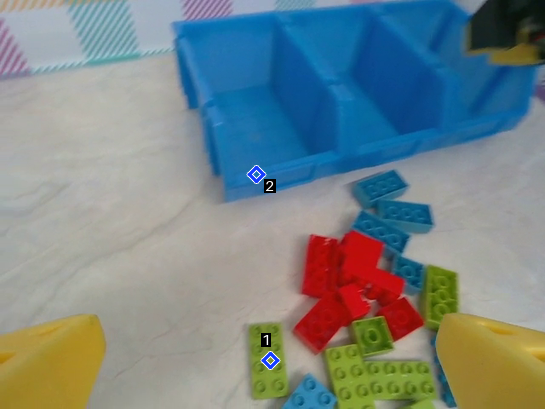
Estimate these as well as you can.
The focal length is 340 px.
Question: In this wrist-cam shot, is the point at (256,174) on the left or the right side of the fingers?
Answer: left

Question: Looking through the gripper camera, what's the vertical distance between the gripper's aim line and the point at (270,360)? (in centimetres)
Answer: down 18.9 centimetres

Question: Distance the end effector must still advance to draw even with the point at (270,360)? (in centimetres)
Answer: 14.4 centimetres

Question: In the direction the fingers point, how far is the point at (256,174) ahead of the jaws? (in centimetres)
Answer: 27.9 centimetres

